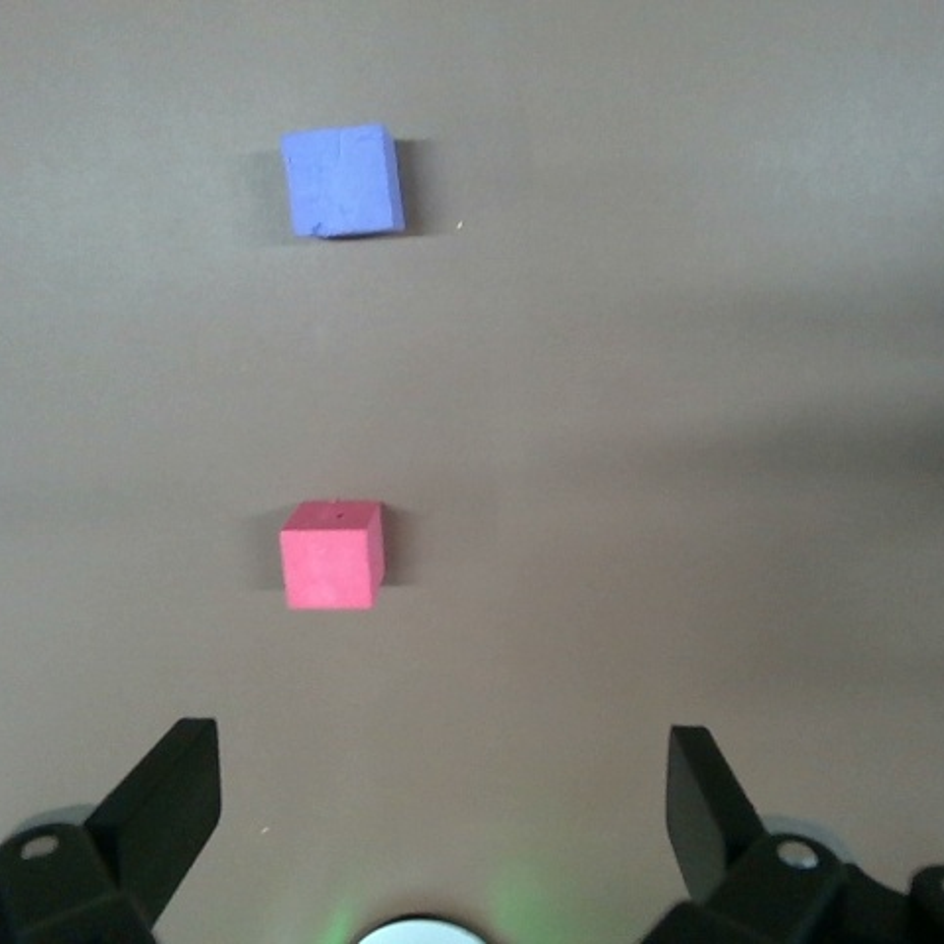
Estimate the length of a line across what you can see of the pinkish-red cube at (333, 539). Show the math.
Actual span: about 7.7 cm
Opposite edges: (333, 502), (333, 608)
Apparent span = 608 - 502 = 106 px
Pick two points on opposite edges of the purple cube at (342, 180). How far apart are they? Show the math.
Actual span: about 6.3 cm
Opposite edges: (336, 126), (350, 237)
Apparent span = sqrt((350 - 336)^2 + (237 - 126)^2) = 112 px
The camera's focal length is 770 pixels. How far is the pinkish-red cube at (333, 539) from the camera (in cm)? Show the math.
Distance = focal length * actual span / apparent span = 770 * 7.7 / 106 = 55.9 cm
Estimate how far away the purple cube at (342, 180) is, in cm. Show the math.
Distance = focal length * actual span / apparent span = 770 * 6.3 / 112 = 43.3 cm
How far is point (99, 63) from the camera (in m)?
0.488
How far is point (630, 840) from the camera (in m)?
0.661
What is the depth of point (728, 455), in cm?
55.9
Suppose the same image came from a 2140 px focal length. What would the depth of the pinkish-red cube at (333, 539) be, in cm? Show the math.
Distance = focal length * actual span / apparent span = 2140 * 7.7 / 106 = 155.5 cm
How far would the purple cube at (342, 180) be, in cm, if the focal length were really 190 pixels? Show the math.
Distance = focal length * actual span / apparent span = 190 * 6.3 / 112 = 10.7 cm
